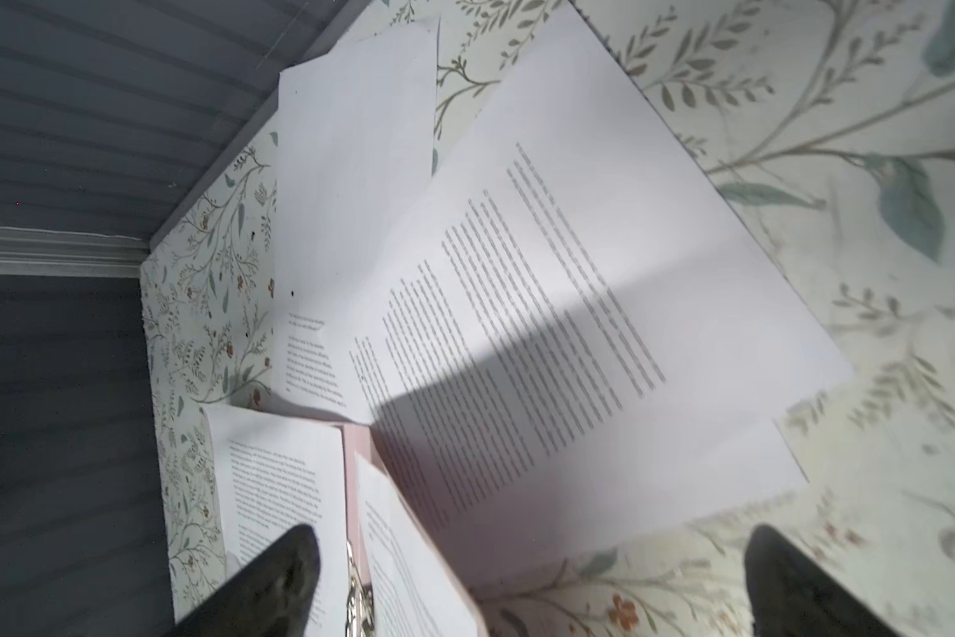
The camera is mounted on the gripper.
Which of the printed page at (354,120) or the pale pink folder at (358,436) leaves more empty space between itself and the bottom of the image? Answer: The printed page
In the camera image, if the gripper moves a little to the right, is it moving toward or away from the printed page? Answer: Away from
